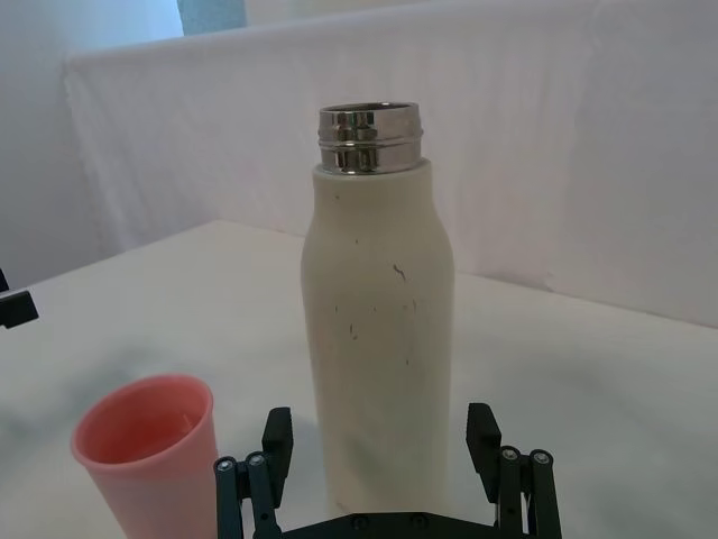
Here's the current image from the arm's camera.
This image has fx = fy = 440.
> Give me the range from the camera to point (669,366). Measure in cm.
36.7 centimetres
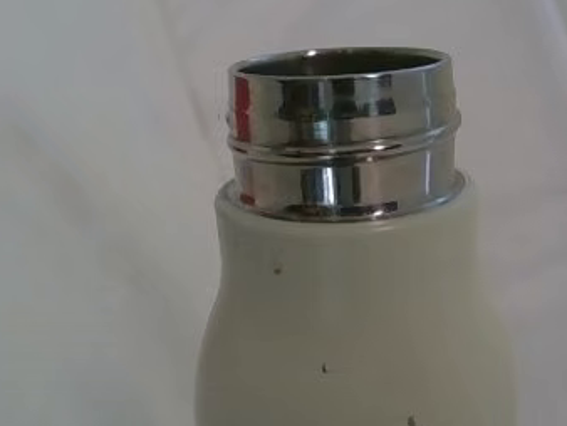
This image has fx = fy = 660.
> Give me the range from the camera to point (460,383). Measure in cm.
11.3 centimetres
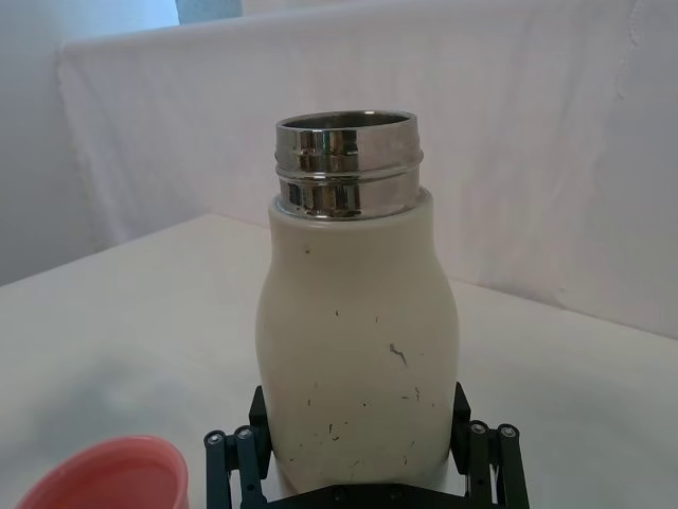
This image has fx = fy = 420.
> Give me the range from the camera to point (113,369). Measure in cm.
37.5 centimetres
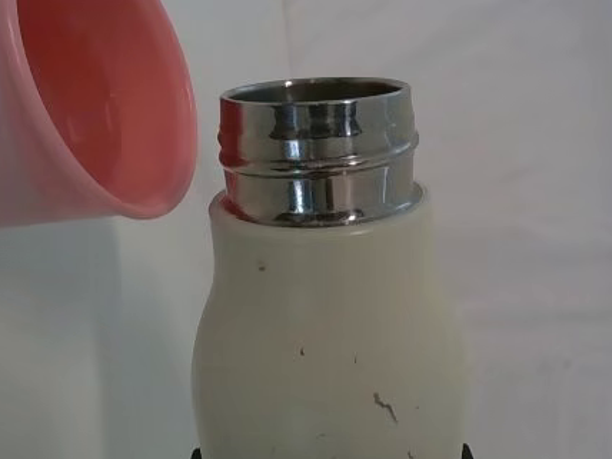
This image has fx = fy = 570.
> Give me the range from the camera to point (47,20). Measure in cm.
15.2 centimetres
